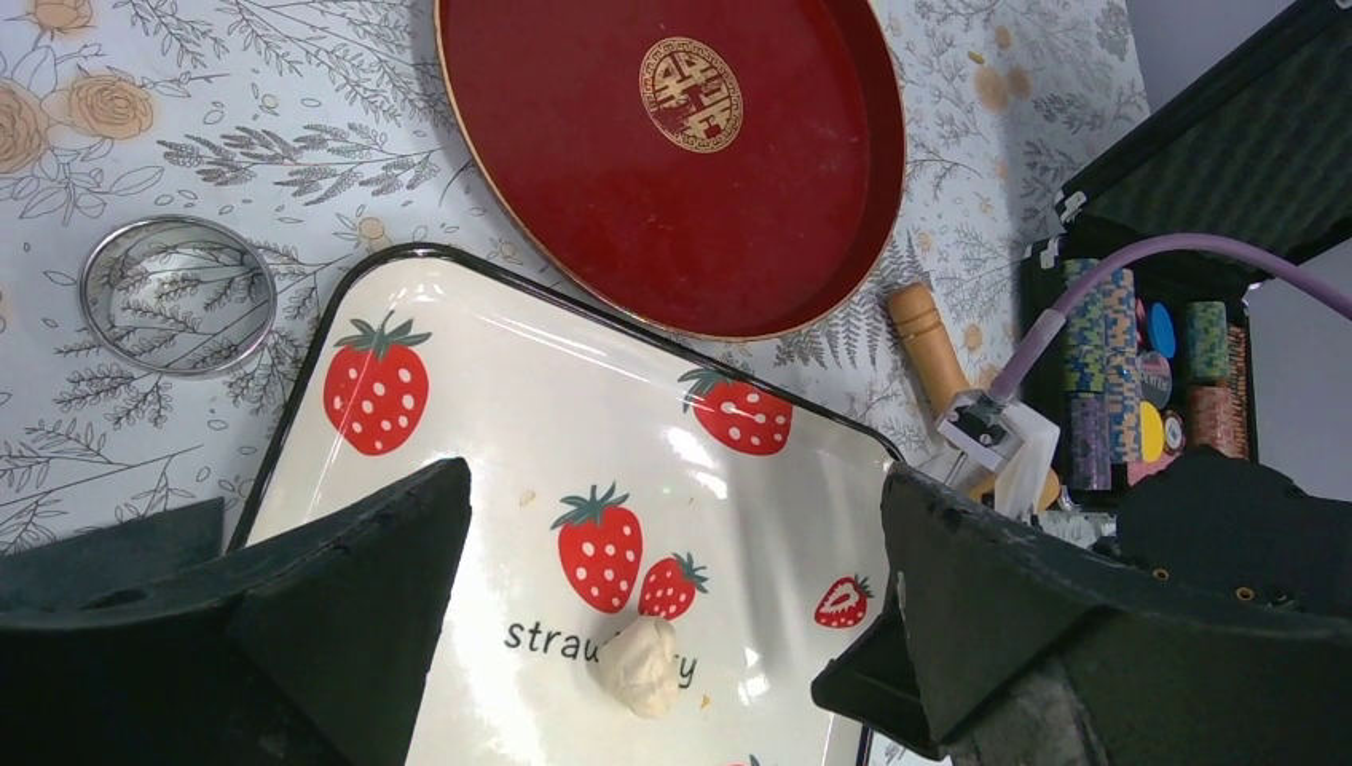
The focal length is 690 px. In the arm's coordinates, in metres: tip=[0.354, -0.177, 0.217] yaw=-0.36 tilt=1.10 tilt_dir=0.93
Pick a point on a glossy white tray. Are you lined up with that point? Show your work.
Glossy white tray: pixel (538, 390)
Spot straight below the gripper: (468, 488)
Error right in the picture ~ 0.031 m
Error up in the picture ~ 0.049 m
Picture right, in the arm's axes = (cos(yaw), sin(yaw)) = (cos(-0.36), sin(-0.36)) = (0.936, -0.352)
Picture up, in the arm's axes = (-sin(yaw), cos(yaw)) = (0.352, 0.936)
Move = error right * picture right + error up * picture up = 0.031 * (0.936, -0.352) + 0.049 * (0.352, 0.936) = (0.046, 0.035) m
Target = tip + move = (0.354, -0.177) + (0.046, 0.035) = (0.400, -0.142) m
Distance to move = sqrt(0.046**2 + 0.035**2) = 0.058 m
Lined up (within 0.02 m)? 0.058 >= 0.02, so no
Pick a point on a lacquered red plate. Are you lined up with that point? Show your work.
Lacquered red plate: pixel (683, 128)
Spot straight below the gripper: (468, 488)
Error right in the picture ~ 0.109 m
Error up in the picture ~ 0.209 m
Picture right, in the arm's axes = (cos(yaw), sin(yaw)) = (cos(-0.36), sin(-0.36)) = (0.936, -0.352)
Picture up, in the arm's axes = (-sin(yaw), cos(yaw)) = (0.352, 0.936)
Move = error right * picture right + error up * picture up = 0.109 * (0.936, -0.352) + 0.209 * (0.352, 0.936) = (0.176, 0.157) m
Target = tip + move = (0.354, -0.177) + (0.176, 0.157) = (0.530, -0.020) m
Distance to move = sqrt(0.176**2 + 0.157**2) = 0.236 m
Lined up (within 0.02 m)? 0.236 >= 0.02, so no
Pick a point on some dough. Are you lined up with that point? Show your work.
Dough: pixel (635, 661)
Spot straight below the gripper: (468, 488)
Error right in the picture ~ 0.077 m
Error up in the picture ~ -0.081 m
Picture right, in the arm's axes = (cos(yaw), sin(yaw)) = (cos(-0.36), sin(-0.36)) = (0.936, -0.352)
Picture up, in the arm's axes = (-sin(yaw), cos(yaw)) = (0.352, 0.936)
Move = error right * picture right + error up * picture up = 0.077 * (0.936, -0.352) + (-0.081) * (0.352, 0.936) = (0.044, -0.103) m
Target = tip + move = (0.354, -0.177) + (0.044, -0.103) = (0.398, -0.280) m
Distance to move = sqrt(0.044**2 + (-0.103)**2) = 0.112 m
Lined up (within 0.02 m)? 0.112 >= 0.02, so no
